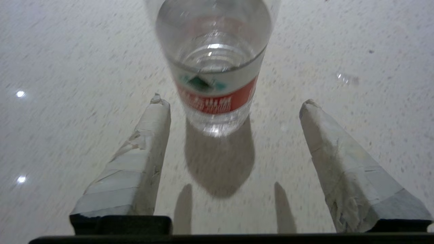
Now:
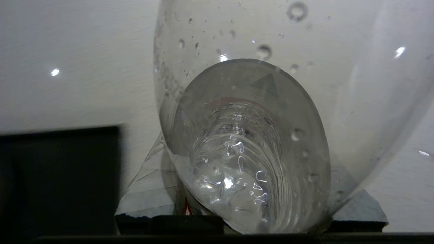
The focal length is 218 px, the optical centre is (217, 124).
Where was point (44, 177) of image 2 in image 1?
out of view
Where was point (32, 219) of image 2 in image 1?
out of view
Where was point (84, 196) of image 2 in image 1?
out of view
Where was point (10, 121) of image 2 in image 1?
out of view
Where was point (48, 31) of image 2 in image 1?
out of view
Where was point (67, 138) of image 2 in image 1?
out of view
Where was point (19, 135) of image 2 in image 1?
out of view
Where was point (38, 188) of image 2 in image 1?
out of view
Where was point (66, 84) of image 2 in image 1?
out of view
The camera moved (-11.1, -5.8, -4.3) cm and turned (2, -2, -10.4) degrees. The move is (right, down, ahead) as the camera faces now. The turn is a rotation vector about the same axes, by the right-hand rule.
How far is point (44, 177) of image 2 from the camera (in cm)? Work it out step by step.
Match in image 1: out of view, so can't triangulate
Estimated depth ≈ 25.3 cm
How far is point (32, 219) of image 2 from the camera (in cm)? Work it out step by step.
Match in image 1: out of view, so can't triangulate
Estimated depth ≈ 23.8 cm
